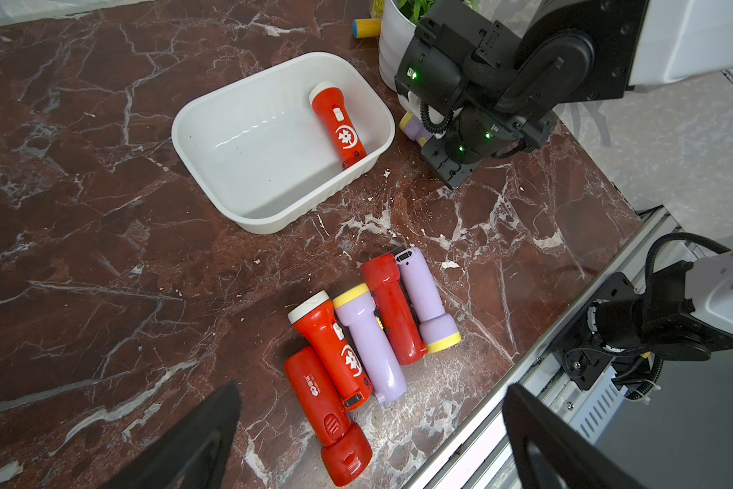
- the shallow white plastic tub at pixel <180, 139> offset from the fingertips along pointing direction: 24.9 centimetres
- claw tip to the white flower pot at pixel <393, 46> distance: 44.4 centimetres
- forward fingertip travel left to the red flashlight at pixel <339, 123>: 34.6 centimetres
- the red flashlight at pixel <339, 123> left or right of hand: left
- lateral correction for the shallow white plastic tub at pixel <180, 139>: left
- in-hand camera vertical offset from the gripper's centerline to the red flashlight at pixel <339, 123>: up 5.6 centimetres
